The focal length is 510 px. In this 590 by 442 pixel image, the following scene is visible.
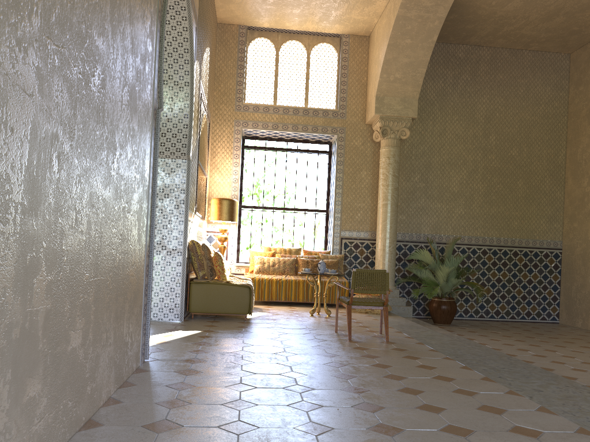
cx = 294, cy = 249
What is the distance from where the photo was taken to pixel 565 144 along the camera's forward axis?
15.7m

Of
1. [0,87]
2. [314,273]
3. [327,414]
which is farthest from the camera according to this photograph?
[314,273]

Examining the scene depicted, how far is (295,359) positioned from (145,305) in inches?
81.3

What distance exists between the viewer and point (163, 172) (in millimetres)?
9709

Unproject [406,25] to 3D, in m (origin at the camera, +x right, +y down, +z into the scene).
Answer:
(2.75, -5.53, 12.56)

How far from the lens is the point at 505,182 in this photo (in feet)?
51.0

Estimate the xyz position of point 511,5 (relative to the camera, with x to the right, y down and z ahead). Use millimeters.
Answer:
(5520, -6215, 12981)

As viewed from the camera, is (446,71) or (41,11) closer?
(41,11)

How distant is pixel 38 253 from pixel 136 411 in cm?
196

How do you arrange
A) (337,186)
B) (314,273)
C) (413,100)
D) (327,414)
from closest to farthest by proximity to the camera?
(327,414) → (314,273) → (413,100) → (337,186)

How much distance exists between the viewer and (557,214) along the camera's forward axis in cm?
1570

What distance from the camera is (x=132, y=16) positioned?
4.84m

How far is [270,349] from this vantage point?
738 cm

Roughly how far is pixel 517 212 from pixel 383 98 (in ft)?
18.1

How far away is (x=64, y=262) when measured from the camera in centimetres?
337

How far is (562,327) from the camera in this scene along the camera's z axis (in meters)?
14.9

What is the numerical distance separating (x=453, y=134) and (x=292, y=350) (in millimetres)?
10582

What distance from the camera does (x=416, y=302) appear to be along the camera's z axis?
50.1 feet

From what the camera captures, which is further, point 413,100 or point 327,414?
point 413,100

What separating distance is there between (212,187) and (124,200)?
9.97 metres

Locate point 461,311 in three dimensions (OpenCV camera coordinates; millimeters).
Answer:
(5040, 1881, 15416)

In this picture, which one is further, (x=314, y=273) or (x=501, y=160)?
(x=501, y=160)

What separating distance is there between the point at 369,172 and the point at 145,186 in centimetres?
1026
